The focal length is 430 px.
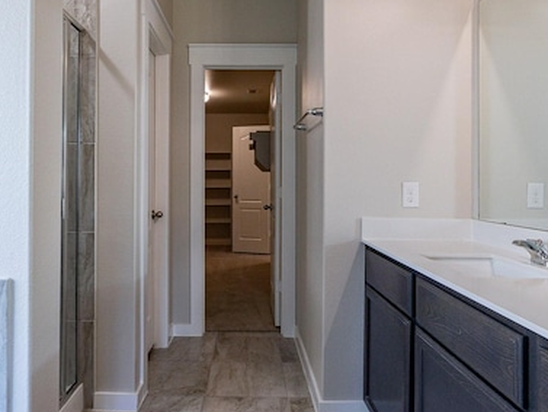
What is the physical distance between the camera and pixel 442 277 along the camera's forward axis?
1.26 meters

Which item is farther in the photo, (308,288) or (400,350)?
(308,288)

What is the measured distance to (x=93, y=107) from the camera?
207 cm

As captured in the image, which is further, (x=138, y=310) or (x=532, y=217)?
(x=138, y=310)

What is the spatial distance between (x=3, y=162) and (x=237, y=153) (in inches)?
250

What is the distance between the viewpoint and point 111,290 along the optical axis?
212 centimetres

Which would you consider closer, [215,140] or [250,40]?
[250,40]

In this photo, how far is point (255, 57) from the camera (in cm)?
317

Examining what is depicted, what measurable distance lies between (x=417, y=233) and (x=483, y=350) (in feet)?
3.38

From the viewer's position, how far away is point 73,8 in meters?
2.02

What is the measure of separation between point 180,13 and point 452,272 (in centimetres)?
274

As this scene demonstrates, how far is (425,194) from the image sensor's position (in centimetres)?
207

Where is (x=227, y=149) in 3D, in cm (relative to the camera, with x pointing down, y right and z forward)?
(-105, -88, 787)

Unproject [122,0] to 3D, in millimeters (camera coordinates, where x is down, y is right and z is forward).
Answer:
(-1028, -760, 2079)

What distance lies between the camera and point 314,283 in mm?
2328

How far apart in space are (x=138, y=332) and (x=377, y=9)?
77.4 inches

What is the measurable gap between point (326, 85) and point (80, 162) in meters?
1.25

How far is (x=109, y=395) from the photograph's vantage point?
6.95ft

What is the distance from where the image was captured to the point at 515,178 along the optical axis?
5.95 feet

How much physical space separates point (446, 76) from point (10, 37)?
1817mm

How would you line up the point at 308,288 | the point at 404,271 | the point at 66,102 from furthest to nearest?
the point at 308,288 → the point at 66,102 → the point at 404,271

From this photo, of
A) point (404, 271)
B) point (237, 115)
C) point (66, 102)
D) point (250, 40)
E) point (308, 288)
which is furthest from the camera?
point (237, 115)

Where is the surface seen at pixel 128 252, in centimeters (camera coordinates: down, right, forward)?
(23, -74, 213)
